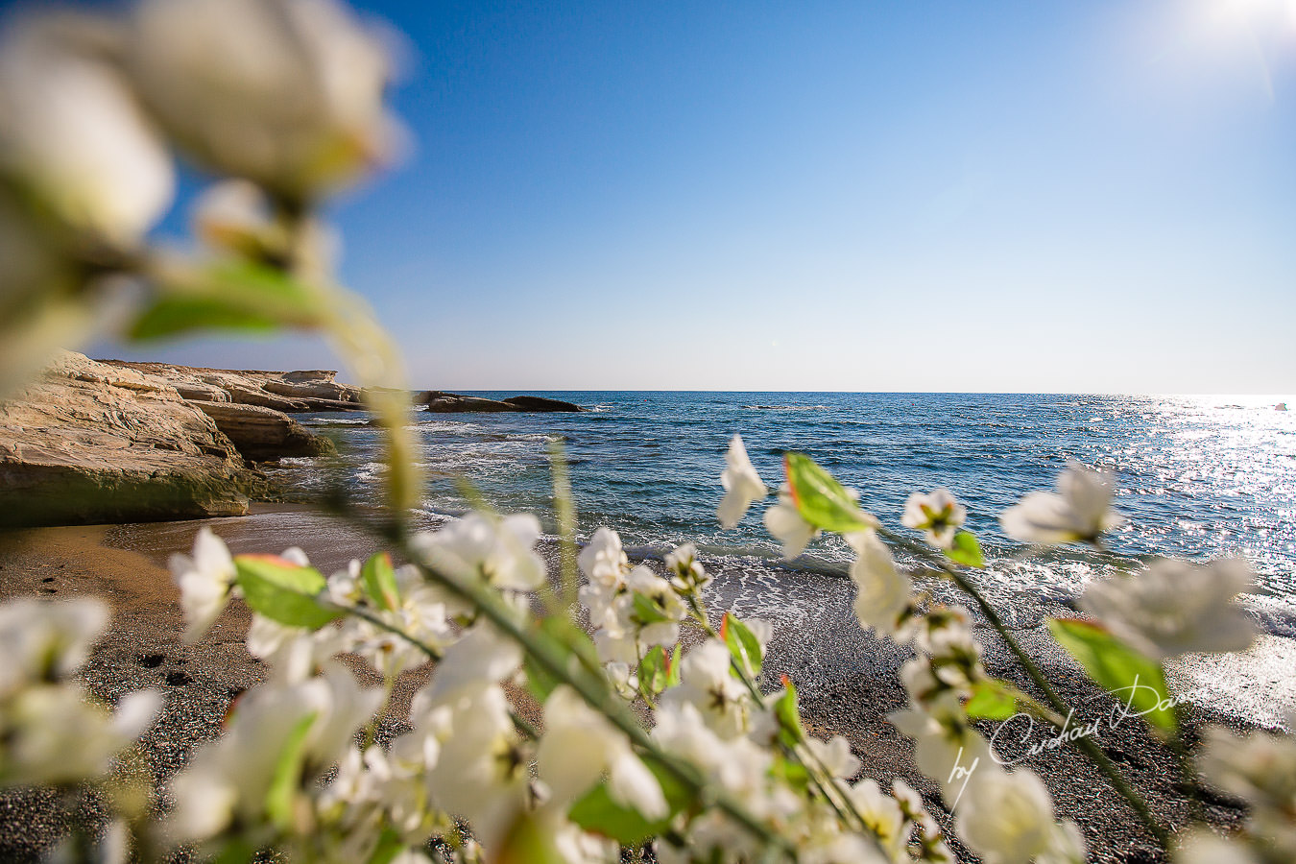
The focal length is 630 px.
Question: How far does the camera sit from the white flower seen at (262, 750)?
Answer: Approximately 19.1 centimeters.

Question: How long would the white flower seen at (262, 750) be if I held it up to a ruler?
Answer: Somewhere around 7.1 centimeters.

